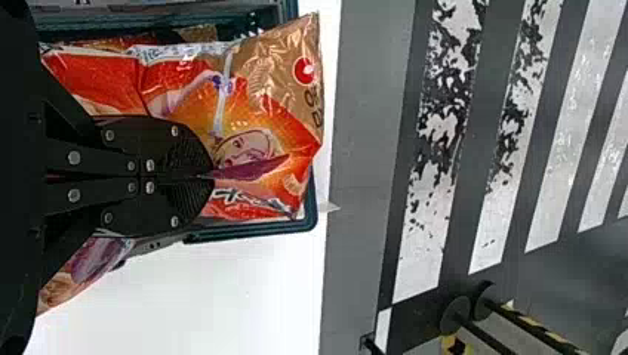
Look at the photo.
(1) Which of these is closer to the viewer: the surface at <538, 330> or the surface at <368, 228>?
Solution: The surface at <368, 228> is closer to the camera.
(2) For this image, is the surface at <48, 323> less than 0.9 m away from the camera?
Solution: Yes.
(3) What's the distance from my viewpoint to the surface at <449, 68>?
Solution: Around 1.66 m.
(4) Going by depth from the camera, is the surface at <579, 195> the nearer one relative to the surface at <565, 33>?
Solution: No.
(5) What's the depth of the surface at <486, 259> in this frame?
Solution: The camera is 2.37 m from the surface at <486, 259>.
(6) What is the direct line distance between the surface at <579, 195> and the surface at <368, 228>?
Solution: About 2.48 m, straight-line.
